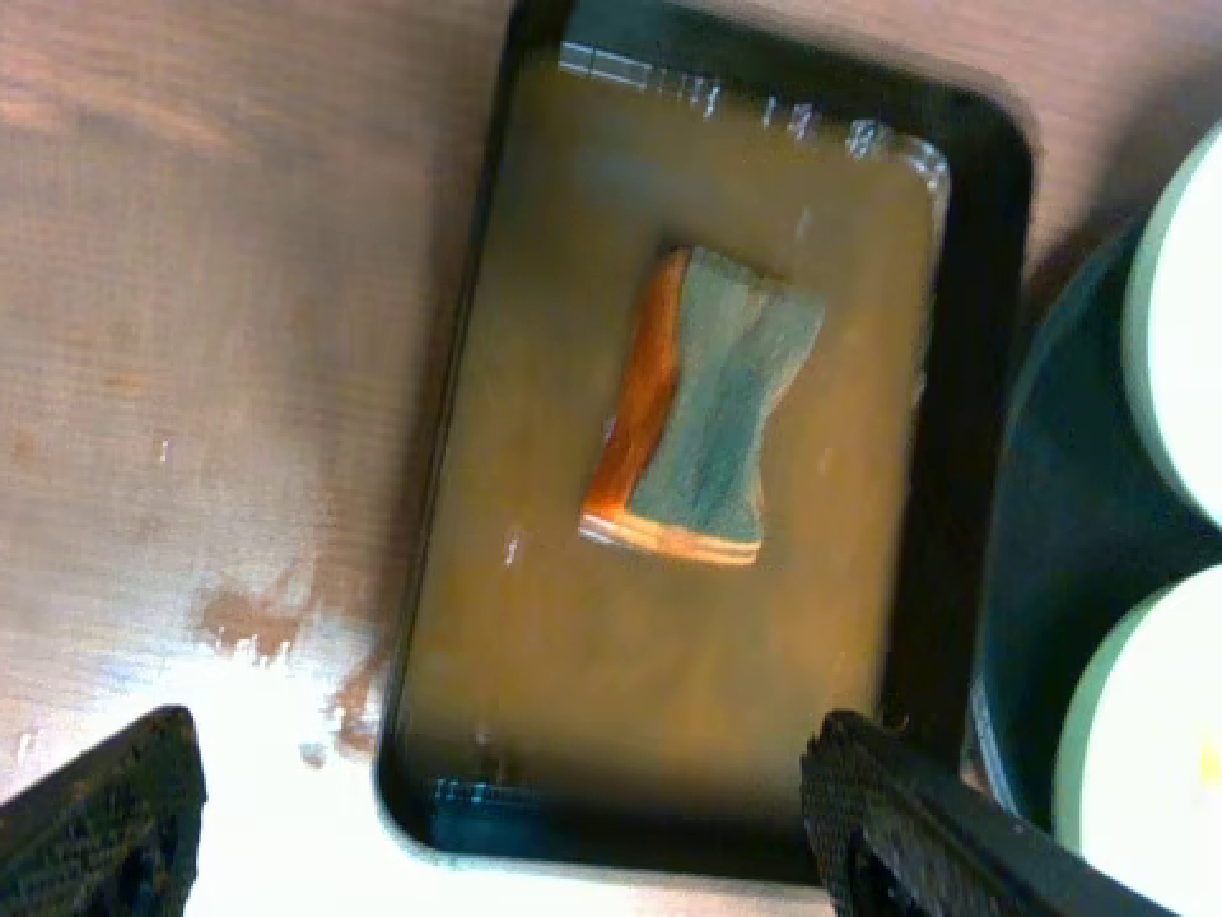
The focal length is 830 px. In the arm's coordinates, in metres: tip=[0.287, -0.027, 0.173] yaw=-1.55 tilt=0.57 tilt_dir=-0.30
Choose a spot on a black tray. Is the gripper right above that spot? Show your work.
Black tray: at (546, 829)
Where the gripper would land: (388, 606)
Error right in the image ≈ 0.053 m
Error up in the image ≈ -0.071 m
Image right, in the arm's axes = (cos(yaw), sin(yaw)) = (cos(-1.55), sin(-1.55)) = (0.021, -1.000)
Image up, in the arm's axes = (-sin(yaw), cos(yaw)) = (1.000, 0.021)
Move = error right × image right + error up × image up = 0.053 × (0.021, -1.000) + (-0.071) × (1.000, 0.021) = (-0.070, -0.054) m
New position = tip + move = (0.287, -0.027) + (-0.070, -0.054) = (0.217, -0.081) m
Length of the move = √((-0.070)² + (-0.054)²) = 0.088 m
Lined up (within 0.02 m)? 0.088 ≥ 0.02, so no
